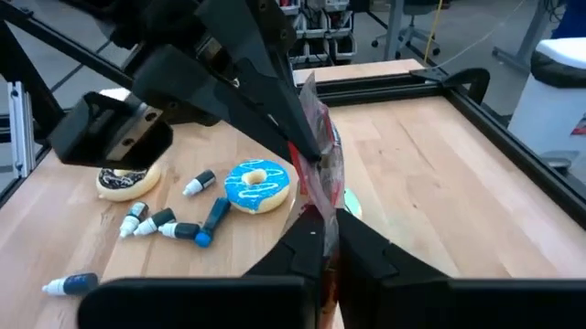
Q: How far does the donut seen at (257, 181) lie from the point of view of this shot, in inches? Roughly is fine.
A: Estimated at 15 in.
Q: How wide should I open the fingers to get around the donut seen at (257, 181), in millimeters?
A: 82 mm, roughly.
